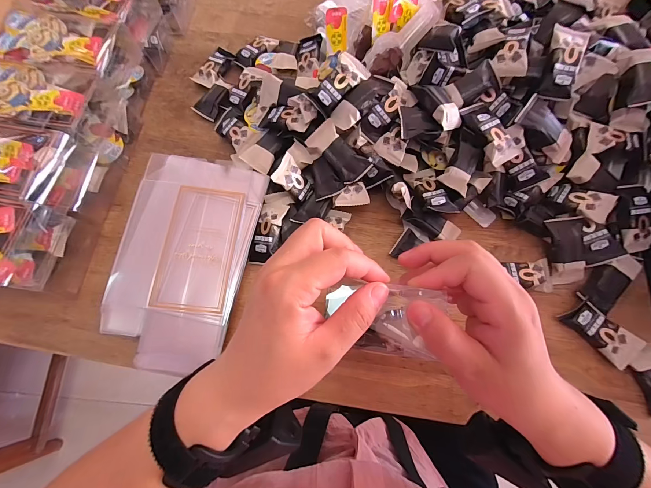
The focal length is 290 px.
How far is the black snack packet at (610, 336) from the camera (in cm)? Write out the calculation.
Edges: (563, 314), (650, 369)
Actual size: about 11.1 cm
Size in the image = sqrt((650 - 563)^2 + (369 - 314)^2) = 103 px
Depth = focal length * actual size / size in the image = 290 * 11.1 / 103 = 31.3 cm
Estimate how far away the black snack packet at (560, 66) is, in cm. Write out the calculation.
Edges: (572, 29), (551, 100)
Actual size: about 8.1 cm
Size in the image = sqrt((572 - 551)^2 + (100 - 29)^2) = 74 px
Depth = focal length * actual size / size in the image = 290 * 8.1 / 74 = 31.7 cm
